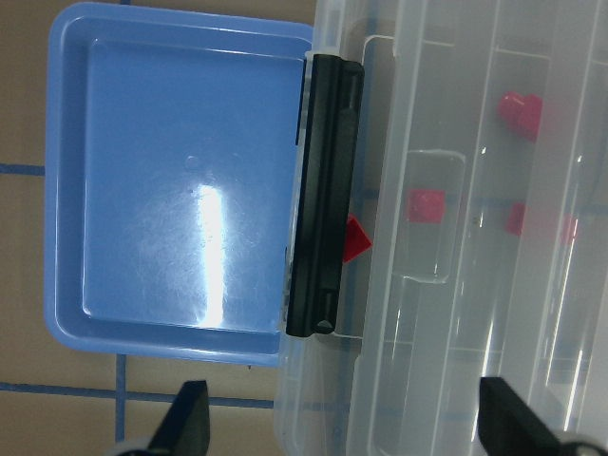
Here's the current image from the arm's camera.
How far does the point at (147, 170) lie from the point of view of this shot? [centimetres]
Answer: 44.5 cm
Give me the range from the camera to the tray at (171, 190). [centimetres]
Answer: 44.8 cm
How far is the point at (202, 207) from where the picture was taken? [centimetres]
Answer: 45.0 cm
